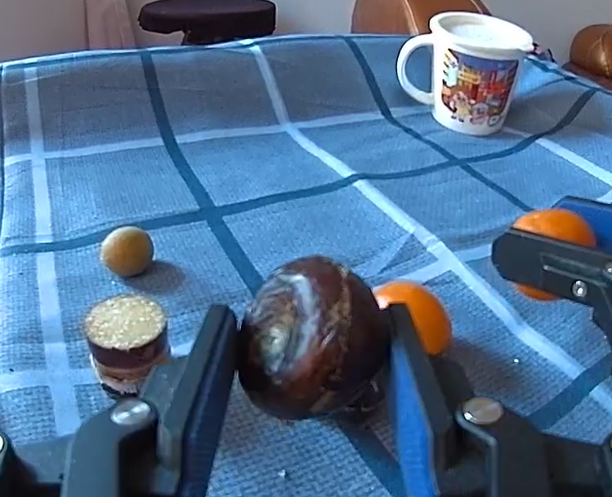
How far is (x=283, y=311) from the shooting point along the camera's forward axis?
109mm

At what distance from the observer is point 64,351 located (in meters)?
0.203

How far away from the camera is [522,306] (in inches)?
9.66

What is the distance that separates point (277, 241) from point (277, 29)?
92.51 inches

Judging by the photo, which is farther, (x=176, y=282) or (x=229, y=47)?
(x=229, y=47)

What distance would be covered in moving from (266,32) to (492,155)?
1840 mm

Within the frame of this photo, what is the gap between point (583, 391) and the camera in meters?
0.197

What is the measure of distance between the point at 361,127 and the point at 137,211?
0.225m

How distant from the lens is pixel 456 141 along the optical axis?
17.08 inches

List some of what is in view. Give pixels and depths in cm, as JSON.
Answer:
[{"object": "blue checked cloth", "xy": [157, 165], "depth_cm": 34.8}, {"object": "small yellow-green fruit", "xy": [126, 250], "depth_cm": 24.4}, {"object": "dark brown passion fruit", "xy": [312, 348], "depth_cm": 10.2}]

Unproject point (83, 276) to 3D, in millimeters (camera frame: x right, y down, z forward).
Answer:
(-119, 17, 249)

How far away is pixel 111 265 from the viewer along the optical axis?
244 millimetres

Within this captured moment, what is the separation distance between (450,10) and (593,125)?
1.039 meters

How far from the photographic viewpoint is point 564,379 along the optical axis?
205 mm

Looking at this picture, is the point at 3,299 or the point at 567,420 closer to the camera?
the point at 567,420

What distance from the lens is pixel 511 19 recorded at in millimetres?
2248

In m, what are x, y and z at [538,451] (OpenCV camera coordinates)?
(0.037, 0.034, 0.069)

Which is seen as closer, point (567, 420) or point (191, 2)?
point (567, 420)
